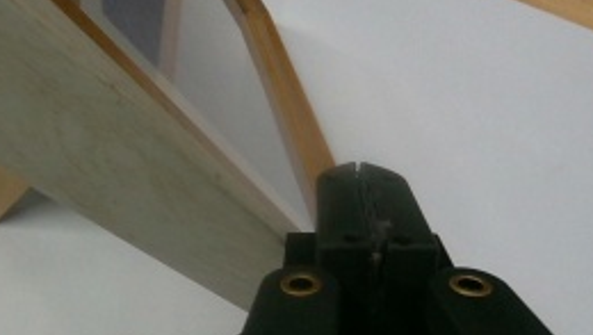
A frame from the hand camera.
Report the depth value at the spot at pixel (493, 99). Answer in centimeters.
about 28.9 centimetres
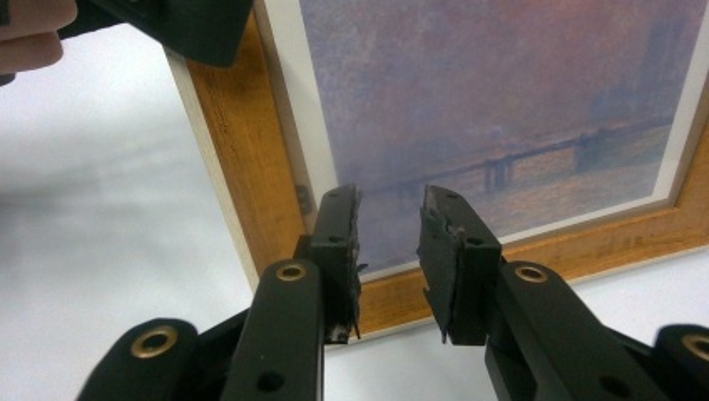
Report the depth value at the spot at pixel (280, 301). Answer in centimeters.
about 6.2 centimetres
